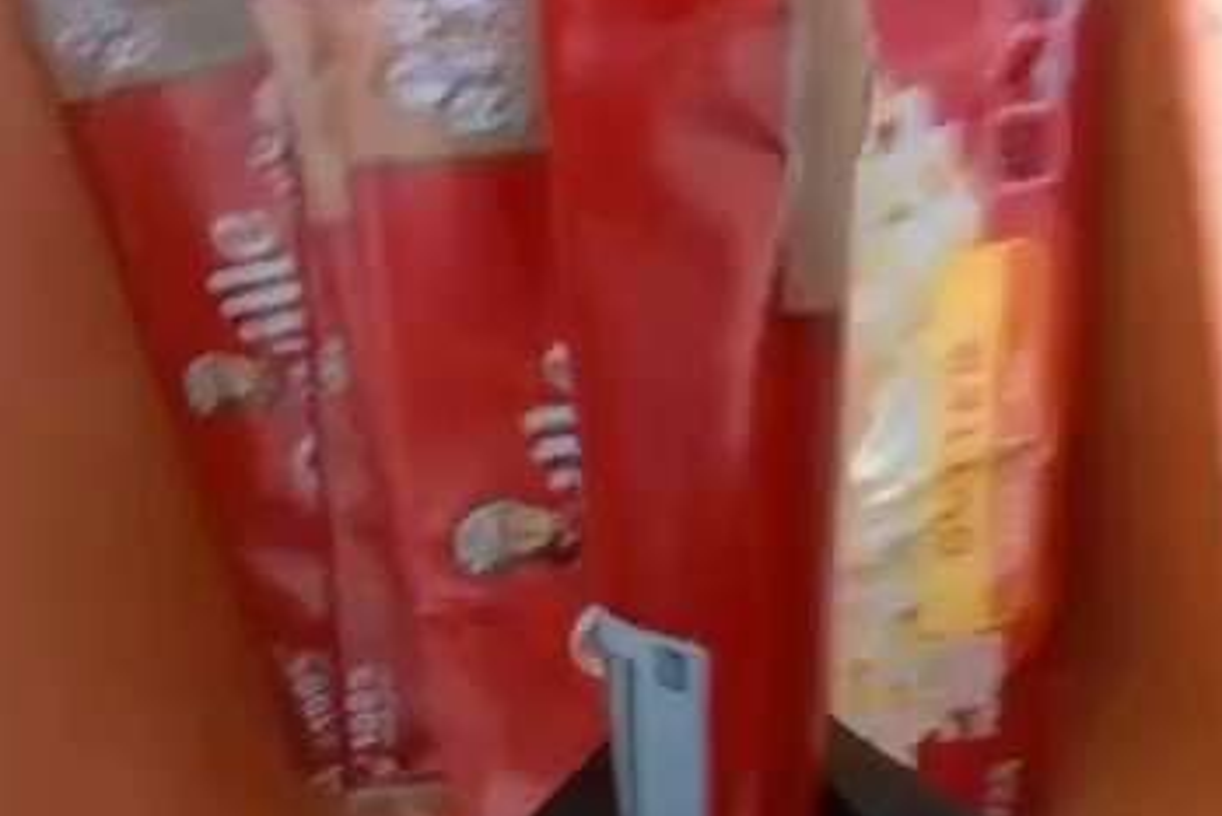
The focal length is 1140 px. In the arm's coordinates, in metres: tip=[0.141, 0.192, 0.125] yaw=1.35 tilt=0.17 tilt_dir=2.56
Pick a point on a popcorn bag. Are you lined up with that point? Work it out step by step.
Popcorn bag: at (691, 386)
Spot straight below the gripper: (657, 540)
Gap right in the image ≈ -0.010 m, ignoring height (the point only appears right of the landing spot because of the viewpoint)
Gap up in the image ≈ 0.038 m
Image right, in the arm's axes = (cos(yaw), sin(yaw)) = (cos(1.35), sin(1.35)) = (0.219, 0.976)
Image up, in the arm's axes = (-sin(yaw), cos(yaw)) = (-0.976, 0.219)
Move = gap right × image right + gap up × image up = -0.010 × (0.219, 0.976) + 0.038 × (-0.976, 0.219) = (-0.039, -0.001) m
Target = tip + move = (0.141, 0.192) + (-0.039, -0.001) = (0.102, 0.191) m
Length of the move = √((-0.039)² + (-0.001)²) = 0.039 m
Lined up (within 0.02 m)? 0.039 ≥ 0.02, so no
